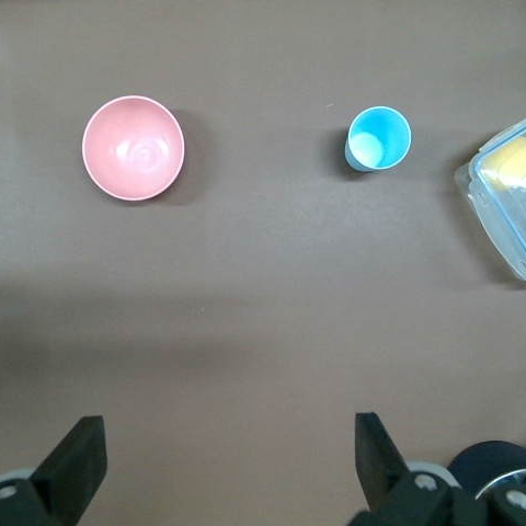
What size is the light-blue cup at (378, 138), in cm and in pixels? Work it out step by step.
Physical span ≈ 8.3 cm
Edge pixels: (378, 106), (378, 169)
Span in pixels = 169 - 106 = 63 px
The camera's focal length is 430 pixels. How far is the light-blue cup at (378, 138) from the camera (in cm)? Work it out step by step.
Depth = focal length · physical span / span in pixels = 430 · 8.3 / 63 = 56.7 cm
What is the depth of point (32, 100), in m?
0.598
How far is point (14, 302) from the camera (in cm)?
61.6
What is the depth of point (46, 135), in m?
0.601
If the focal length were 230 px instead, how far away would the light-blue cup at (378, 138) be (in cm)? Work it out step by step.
Depth = focal length · physical span / span in pixels = 230 · 8.3 / 63 = 30.3 cm
